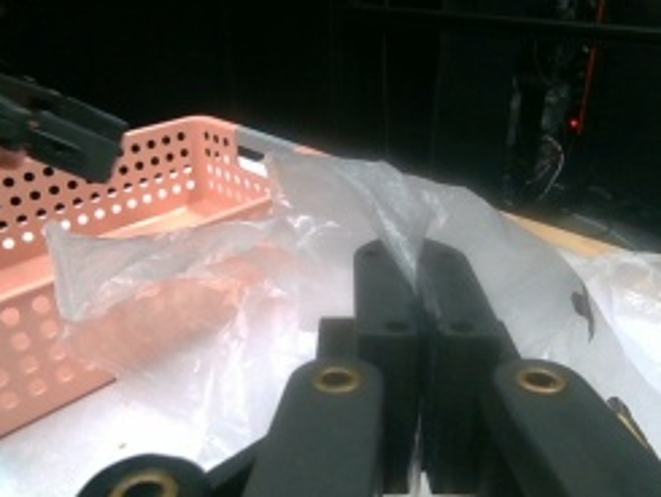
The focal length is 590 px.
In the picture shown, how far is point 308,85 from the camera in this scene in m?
1.591

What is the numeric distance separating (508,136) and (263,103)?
0.740 meters

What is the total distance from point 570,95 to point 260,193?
1.680 m

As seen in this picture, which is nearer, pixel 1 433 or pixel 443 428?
pixel 443 428

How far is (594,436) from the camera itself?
60 millimetres

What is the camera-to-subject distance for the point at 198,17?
144.4 cm

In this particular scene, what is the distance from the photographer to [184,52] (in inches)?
57.06

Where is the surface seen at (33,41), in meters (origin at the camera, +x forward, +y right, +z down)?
(1.182, -0.577, -0.402)

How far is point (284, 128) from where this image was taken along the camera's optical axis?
5.521 feet

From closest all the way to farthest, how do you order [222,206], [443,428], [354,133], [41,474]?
[443,428] < [41,474] < [222,206] < [354,133]

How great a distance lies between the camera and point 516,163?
1.843 meters

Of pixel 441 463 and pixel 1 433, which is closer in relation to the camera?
pixel 441 463

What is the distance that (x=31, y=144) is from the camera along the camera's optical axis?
29.1 centimetres

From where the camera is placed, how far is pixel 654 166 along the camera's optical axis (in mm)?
1777

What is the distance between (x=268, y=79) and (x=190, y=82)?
9.44 inches

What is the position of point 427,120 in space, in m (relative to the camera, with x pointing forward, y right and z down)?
(1.509, 0.251, -0.328)

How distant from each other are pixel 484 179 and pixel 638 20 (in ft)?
2.284
